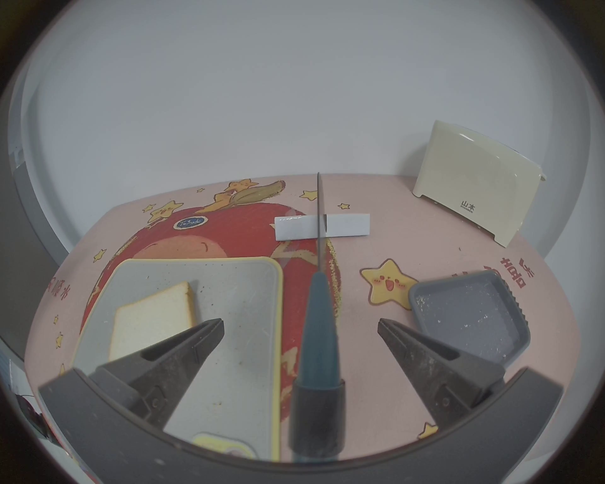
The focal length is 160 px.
Q1. From this vantage point, how far off is point (407,294)?
A1. 13.8 cm from the camera.

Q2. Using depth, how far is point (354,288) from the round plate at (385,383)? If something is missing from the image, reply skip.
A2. skip

Q3. Locate a knife handle and estimate the distance from the camera (cm). If something is missing from the image, reply skip.
A3. (317,327), 7.1 cm

Q4. Need the farther of point (441,233) and point (327,329) from the camera.
A4. Point (441,233) is further.

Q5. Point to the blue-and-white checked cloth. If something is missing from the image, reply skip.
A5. skip

Q6. How far does the camera sit from the board at (246,354)? If something is missing from the image, reply skip.
A6. I'd say 10.3 cm.

